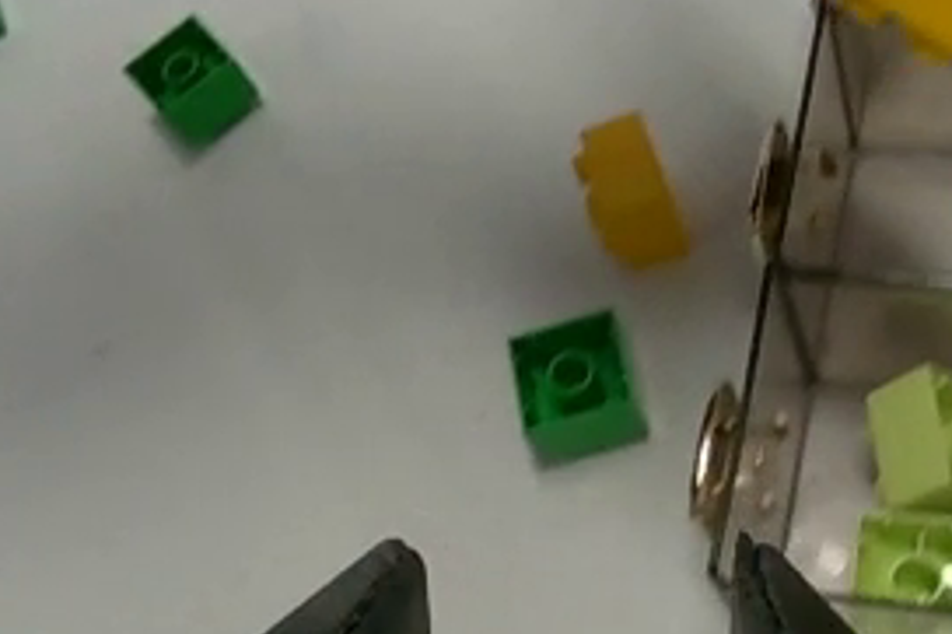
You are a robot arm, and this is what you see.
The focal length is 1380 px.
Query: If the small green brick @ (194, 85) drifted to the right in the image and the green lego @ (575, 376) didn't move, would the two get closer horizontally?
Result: yes
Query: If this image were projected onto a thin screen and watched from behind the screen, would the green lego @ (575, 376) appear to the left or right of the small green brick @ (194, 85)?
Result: left
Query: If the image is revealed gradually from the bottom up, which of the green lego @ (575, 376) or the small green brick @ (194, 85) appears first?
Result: the green lego
